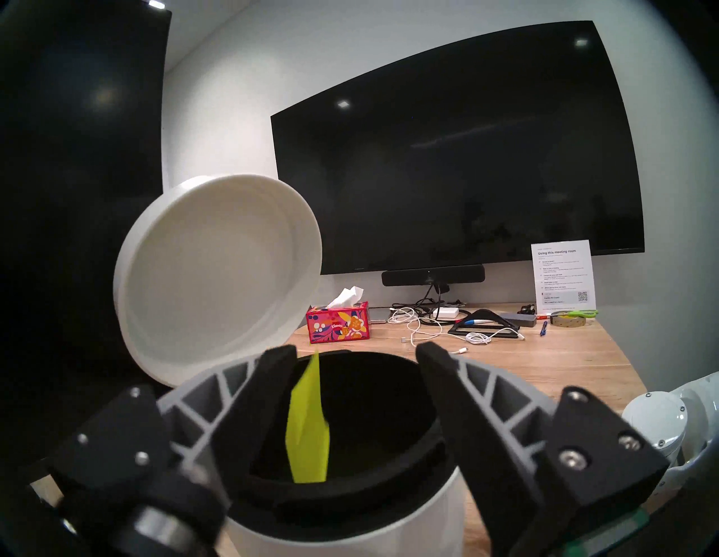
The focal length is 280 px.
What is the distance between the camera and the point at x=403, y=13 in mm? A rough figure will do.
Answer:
Roughly 1158mm from the viewpoint.
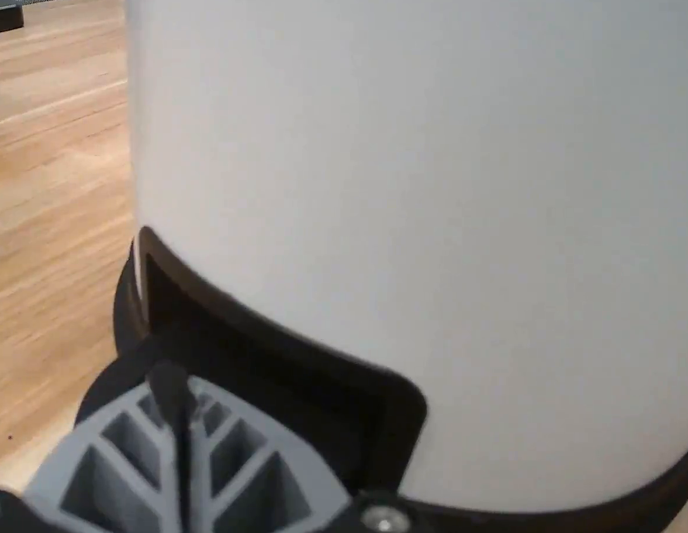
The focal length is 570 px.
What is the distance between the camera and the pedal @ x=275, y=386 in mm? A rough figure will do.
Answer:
Roughly 108mm from the viewpoint.
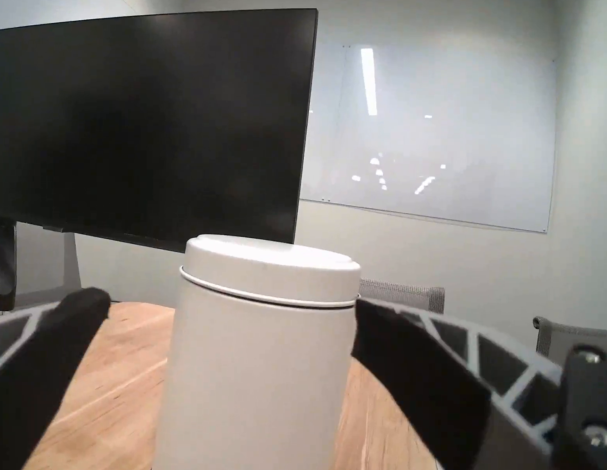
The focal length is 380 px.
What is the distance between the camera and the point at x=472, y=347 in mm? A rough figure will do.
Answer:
Roughly 84mm from the viewpoint.
